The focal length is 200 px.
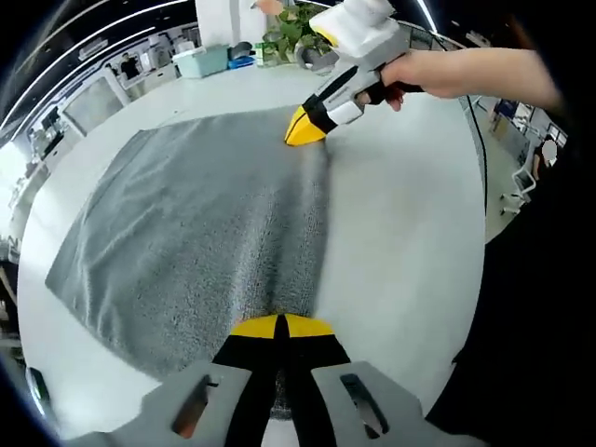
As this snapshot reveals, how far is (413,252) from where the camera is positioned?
142mm

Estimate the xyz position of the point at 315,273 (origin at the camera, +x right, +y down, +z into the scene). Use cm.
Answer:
(1.9, 3.3, 13.5)

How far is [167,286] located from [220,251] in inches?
2.08

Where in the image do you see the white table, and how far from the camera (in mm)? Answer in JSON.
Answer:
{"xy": [410, 232], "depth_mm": 153}

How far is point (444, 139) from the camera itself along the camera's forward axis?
26.1 centimetres

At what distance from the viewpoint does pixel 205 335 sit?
10.7 cm

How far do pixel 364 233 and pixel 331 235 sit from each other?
29 millimetres

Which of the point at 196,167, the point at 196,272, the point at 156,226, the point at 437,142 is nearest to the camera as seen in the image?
the point at 196,272

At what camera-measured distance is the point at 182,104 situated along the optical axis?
0.36m

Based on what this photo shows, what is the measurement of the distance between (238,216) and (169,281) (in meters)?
0.08

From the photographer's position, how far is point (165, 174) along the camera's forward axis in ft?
0.66

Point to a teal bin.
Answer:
(201, 61)

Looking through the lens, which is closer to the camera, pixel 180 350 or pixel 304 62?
pixel 180 350

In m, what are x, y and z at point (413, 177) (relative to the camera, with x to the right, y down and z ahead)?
(0.148, -0.058, 0.193)

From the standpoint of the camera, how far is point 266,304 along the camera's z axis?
11.7 cm

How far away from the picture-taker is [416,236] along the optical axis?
15.0 cm

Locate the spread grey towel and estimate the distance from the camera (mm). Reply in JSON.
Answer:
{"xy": [205, 232], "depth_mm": 154}

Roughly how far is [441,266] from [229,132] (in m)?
0.29

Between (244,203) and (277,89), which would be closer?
(244,203)

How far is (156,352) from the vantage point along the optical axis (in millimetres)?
95
